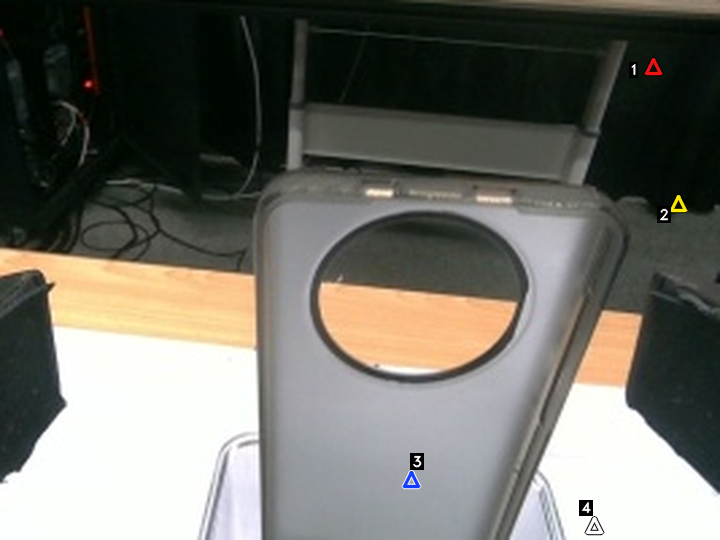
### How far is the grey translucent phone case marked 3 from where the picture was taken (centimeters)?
Depth: 18 cm.

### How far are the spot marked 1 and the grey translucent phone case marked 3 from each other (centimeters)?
It's about 206 cm.

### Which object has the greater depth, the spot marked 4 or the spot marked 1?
That would be the spot marked 1.

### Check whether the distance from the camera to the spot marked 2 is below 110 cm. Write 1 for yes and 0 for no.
0

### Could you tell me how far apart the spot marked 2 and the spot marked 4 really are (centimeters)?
approx 216 cm

